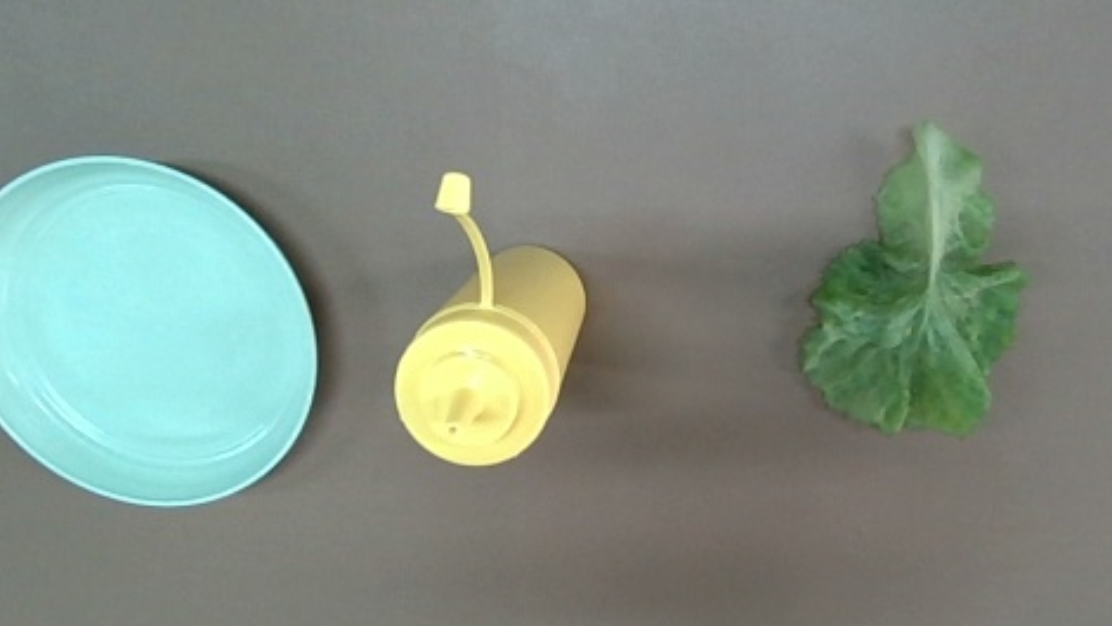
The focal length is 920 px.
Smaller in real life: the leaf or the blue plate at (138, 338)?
The leaf.
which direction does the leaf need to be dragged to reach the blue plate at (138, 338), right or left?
Left.
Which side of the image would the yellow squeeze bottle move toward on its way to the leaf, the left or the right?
Right.
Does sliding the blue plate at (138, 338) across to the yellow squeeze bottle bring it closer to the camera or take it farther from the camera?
Closer.
